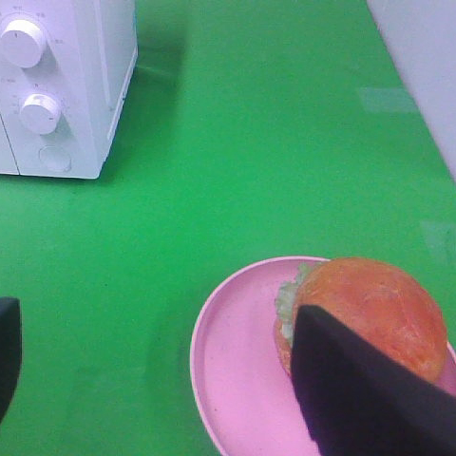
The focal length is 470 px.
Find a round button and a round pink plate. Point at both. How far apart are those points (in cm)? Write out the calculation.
Round button: at (23, 43), depth ~ 40.4 cm
Round pink plate: at (242, 387), depth ~ 38.5 cm
Gap in the image plane ~ 33.7 cm
Depth gap = 40.4 - 38.5 = 1.9 cm
Total distance = sqrt(gap in the image plane**2 + depth gap**2) = sqrt(33.7**2 + 1.9**2) = 33.8 cm
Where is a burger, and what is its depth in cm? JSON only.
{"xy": [367, 294], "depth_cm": 31.1}
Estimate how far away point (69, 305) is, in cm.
44.5
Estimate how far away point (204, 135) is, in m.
0.612
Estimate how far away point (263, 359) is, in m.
0.401
